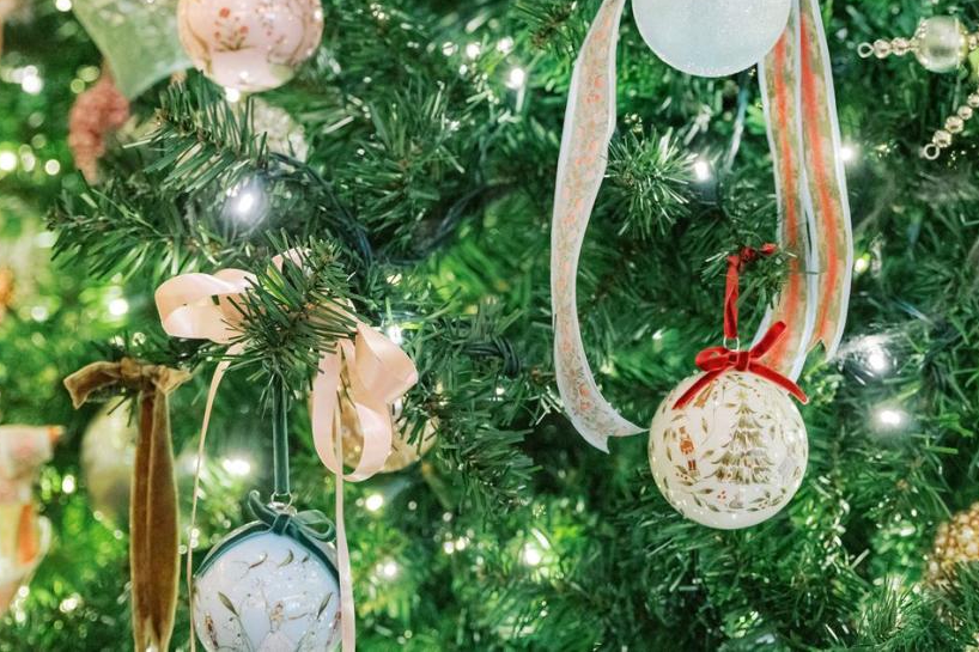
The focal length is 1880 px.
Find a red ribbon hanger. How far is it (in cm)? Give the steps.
Location: (731, 336)
Edge pixels: (735, 370), (749, 247)
Span in the image = √((749 − 735)² + (370 − 247)²) = 124 px
True span ≈ 6.2 cm
Depth = focal length × true span ÷ span in the image = 1880 × 6.2 ÷ 124 = 94.0 cm
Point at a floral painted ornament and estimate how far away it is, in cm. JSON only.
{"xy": [249, 14], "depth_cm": 103.0}
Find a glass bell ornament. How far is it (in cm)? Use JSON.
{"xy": [132, 0], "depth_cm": 117.7}
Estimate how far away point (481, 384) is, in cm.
93.7
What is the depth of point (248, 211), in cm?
98.3
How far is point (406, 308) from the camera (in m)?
0.94
